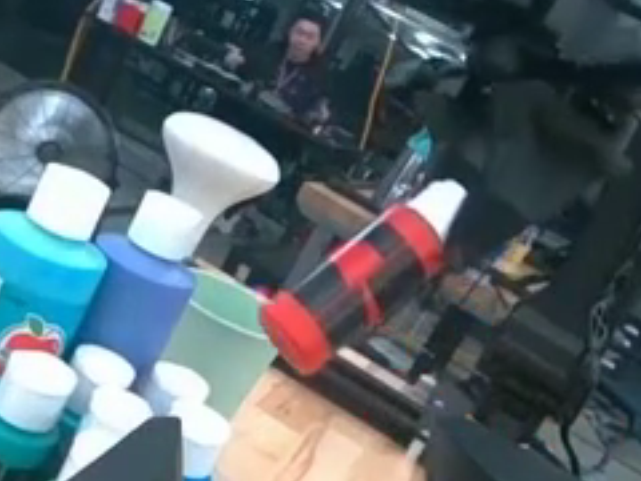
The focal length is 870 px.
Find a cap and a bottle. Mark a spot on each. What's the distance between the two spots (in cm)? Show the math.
Cap: pixel (70, 196), depth ≈ 33.7 cm
Bottle: pixel (36, 271), depth ≈ 32.9 cm
Gap across the image ≈ 3.2 cm
Depth gap = 33.7 − 32.9 = 0.8 cm
Straight-line distance = √(gap across the image² + depth gap²) = √(3.2² + 0.8²) = 3.3 cm
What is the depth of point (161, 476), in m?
0.09
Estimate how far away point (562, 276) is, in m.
0.68
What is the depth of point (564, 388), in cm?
68.6
